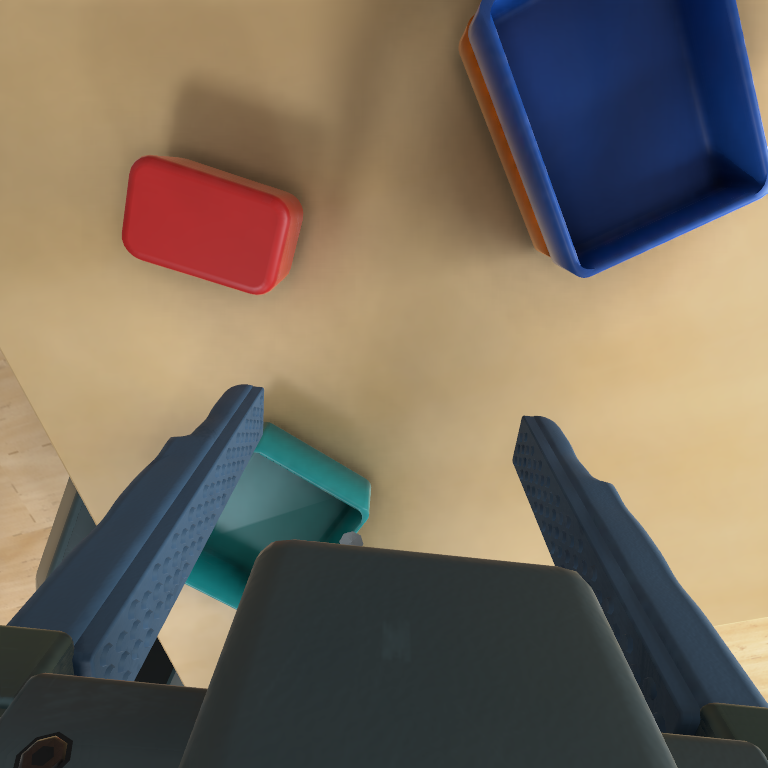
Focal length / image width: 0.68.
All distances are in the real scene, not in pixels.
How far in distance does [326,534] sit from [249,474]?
0.161 ft

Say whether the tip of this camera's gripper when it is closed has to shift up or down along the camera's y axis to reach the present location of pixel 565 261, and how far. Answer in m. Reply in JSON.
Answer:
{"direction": "up", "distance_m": 0.052}

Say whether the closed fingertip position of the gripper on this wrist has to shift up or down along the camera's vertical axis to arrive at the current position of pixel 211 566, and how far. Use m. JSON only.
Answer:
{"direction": "down", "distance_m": 0.078}

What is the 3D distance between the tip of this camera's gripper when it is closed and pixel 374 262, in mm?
80

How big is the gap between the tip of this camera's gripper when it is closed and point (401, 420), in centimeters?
7.5

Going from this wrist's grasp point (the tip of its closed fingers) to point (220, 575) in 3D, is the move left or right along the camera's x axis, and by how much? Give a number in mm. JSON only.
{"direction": "left", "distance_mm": 83}

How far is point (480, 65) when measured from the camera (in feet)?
0.54

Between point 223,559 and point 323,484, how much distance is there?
3.31 inches

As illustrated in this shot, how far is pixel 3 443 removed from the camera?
3.600ft

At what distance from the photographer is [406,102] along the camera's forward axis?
195 millimetres

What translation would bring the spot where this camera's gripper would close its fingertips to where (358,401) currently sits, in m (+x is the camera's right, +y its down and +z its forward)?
(-0.014, -0.005, 0.072)

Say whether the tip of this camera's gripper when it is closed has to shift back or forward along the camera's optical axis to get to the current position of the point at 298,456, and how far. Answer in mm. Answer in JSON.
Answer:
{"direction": "forward", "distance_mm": 64}

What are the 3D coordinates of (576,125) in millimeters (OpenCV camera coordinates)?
(62, -84, 171)

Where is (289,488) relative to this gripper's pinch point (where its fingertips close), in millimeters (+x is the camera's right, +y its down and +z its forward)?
(-48, 37, 86)

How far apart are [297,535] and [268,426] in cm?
6.3

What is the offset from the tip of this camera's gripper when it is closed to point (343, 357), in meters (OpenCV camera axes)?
(-0.020, -0.025, 0.064)

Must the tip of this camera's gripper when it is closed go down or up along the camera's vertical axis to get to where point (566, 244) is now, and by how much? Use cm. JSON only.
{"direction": "up", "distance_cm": 5.6}

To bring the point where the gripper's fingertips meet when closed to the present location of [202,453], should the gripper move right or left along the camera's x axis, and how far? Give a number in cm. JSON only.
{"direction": "left", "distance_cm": 4.4}

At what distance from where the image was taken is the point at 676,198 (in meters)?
0.18

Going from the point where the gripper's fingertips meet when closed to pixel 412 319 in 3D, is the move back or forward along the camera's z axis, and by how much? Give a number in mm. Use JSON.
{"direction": "forward", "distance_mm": 57}
